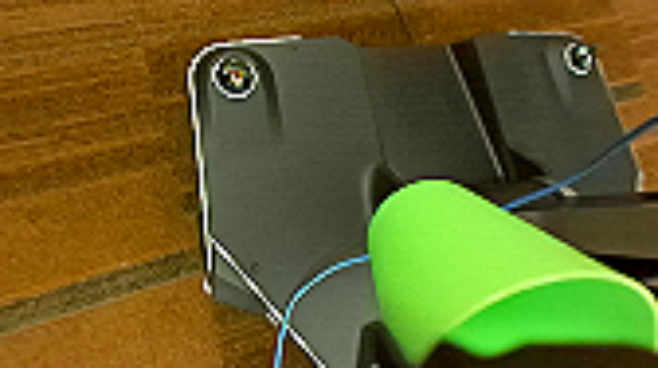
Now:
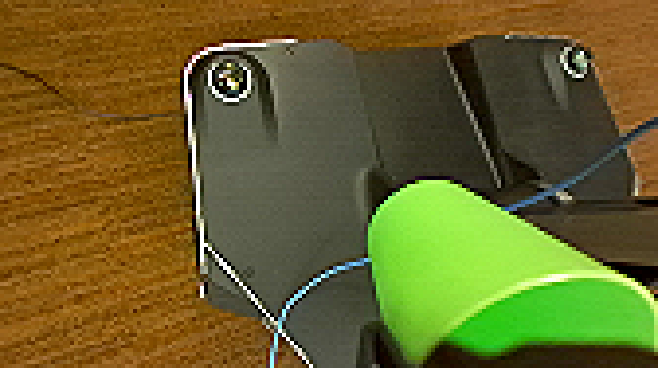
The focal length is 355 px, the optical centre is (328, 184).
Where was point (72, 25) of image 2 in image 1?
out of view
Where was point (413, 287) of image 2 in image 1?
on the gripper
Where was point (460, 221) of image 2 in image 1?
on the gripper
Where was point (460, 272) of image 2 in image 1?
on the gripper
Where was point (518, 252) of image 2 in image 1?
on the gripper
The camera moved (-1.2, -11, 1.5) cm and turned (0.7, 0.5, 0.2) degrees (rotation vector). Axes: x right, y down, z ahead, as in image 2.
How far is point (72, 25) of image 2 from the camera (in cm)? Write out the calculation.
In image 1: out of view, so can't triangulate
Depth by eye ≈ 67.4 cm
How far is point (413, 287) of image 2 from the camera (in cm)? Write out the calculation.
In image 1: it moves with the camera, so can't triangulate
Depth by eye ≈ 12.0 cm
